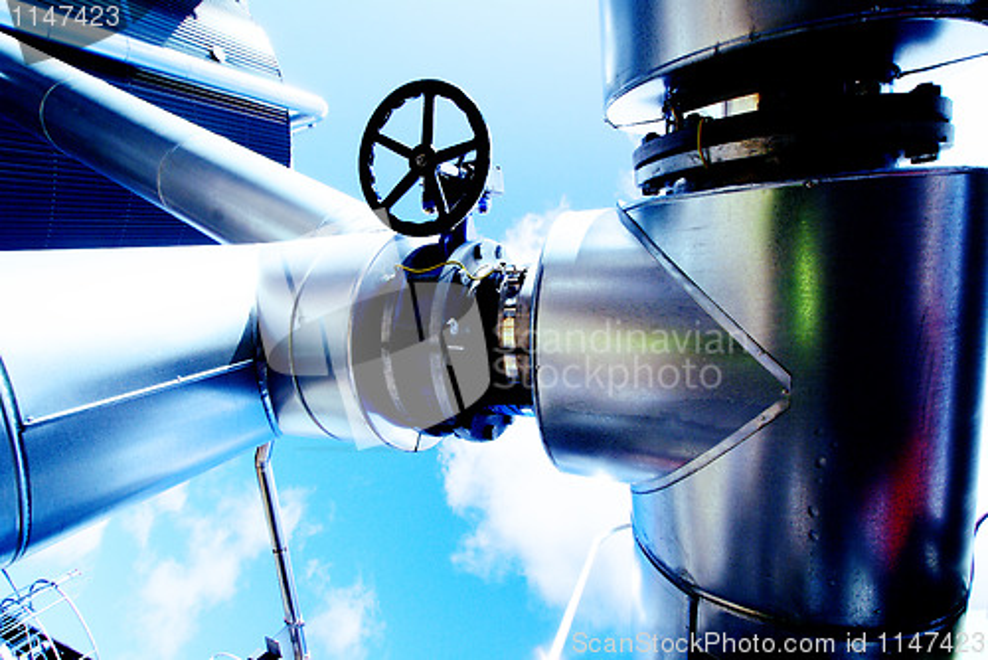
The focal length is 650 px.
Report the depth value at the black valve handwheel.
Roughly 143cm.
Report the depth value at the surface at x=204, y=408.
Roughly 140cm.
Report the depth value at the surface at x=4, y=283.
Roughly 113cm.
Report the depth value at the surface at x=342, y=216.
Roughly 170cm.
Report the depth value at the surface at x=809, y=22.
Roughly 93cm.
